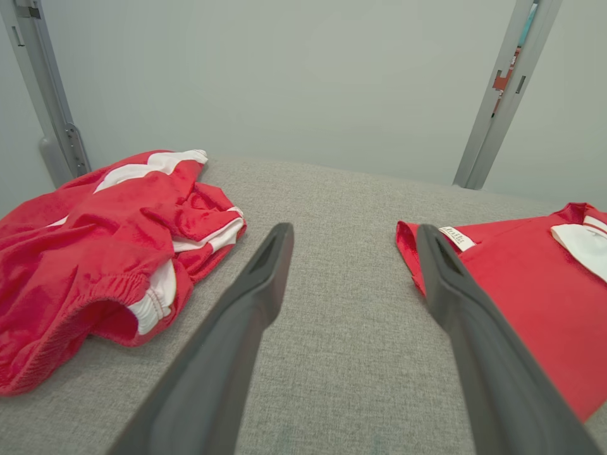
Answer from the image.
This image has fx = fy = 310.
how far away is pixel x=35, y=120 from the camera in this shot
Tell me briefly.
Somewhere near 67.3 centimeters.
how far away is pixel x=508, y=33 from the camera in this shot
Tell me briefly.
Somewhere near 51.7 centimeters.
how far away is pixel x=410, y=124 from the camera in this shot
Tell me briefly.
Somewhere near 64.7 centimeters.
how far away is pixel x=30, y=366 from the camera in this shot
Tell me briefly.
Somewhere near 16.6 centimeters.
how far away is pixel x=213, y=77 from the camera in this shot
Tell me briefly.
Somewhere near 68.3 centimeters.
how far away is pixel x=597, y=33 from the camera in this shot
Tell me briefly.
Somewhere near 47.9 centimeters.
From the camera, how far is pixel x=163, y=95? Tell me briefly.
Looks like 73.0 centimeters.
